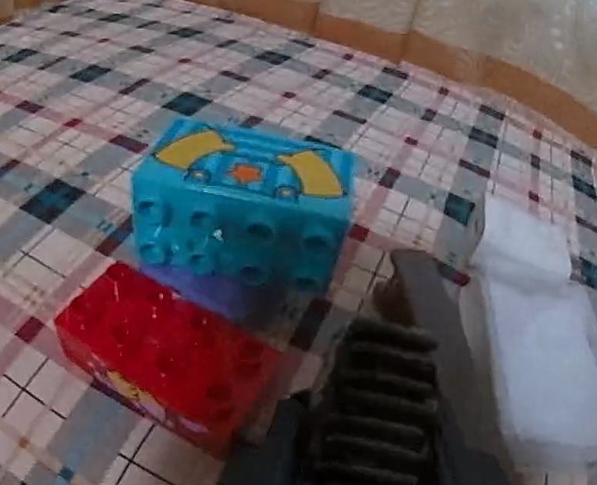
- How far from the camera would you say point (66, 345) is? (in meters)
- 0.128 m.
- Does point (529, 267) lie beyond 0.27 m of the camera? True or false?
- False.
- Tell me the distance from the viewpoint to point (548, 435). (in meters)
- 0.121 m.
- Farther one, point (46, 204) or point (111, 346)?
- Point (46, 204).
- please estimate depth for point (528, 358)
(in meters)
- 0.141 m.
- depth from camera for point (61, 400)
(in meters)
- 0.124 m.
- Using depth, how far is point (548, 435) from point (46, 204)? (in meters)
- 0.212 m.
